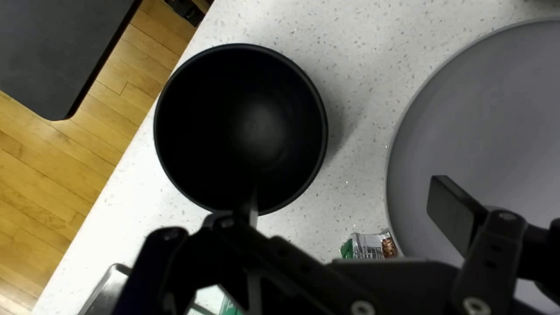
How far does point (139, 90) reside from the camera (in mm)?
1141

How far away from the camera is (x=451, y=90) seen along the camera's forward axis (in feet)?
0.894

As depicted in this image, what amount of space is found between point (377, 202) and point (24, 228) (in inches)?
57.09

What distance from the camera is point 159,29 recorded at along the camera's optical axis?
1.106 meters

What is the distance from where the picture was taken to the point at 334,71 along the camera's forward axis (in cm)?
27.5

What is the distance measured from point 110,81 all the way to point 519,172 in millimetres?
1218

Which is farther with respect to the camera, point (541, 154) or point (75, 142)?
point (75, 142)

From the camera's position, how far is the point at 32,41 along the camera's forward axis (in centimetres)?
34.9

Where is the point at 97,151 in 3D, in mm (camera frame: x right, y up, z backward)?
(-685, 10, -1181)

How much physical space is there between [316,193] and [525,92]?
20.0cm

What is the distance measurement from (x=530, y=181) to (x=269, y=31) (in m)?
0.268

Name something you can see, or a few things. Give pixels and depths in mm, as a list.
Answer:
- black footed bowl (258, 126): 276 mm
- grey plate (420, 131): 278 mm

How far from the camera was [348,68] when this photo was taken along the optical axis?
27.5 centimetres

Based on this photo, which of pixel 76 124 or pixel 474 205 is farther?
pixel 76 124

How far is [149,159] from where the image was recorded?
0.289 meters

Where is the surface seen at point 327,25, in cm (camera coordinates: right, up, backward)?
(3.7, 10.8, -26.9)

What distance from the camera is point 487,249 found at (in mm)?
88

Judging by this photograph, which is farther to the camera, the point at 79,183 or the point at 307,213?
the point at 79,183
